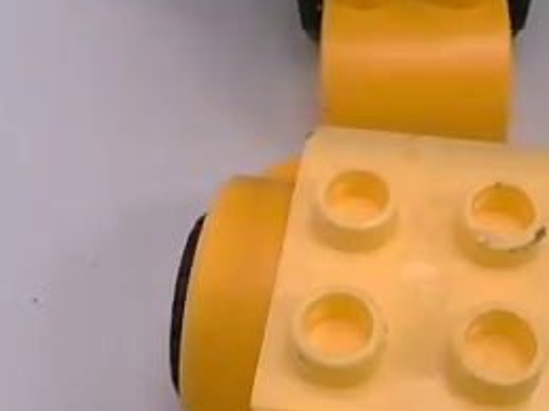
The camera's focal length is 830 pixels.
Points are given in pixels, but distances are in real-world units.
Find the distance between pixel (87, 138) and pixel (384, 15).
5.8 centimetres

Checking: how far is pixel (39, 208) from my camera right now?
14.6 centimetres

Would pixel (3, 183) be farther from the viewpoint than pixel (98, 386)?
Yep

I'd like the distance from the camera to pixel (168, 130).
15.5 centimetres

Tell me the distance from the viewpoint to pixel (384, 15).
13.8 centimetres

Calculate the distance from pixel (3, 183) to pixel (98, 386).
4.4 centimetres

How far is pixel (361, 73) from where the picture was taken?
13.4 centimetres

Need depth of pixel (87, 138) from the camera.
15.5 centimetres

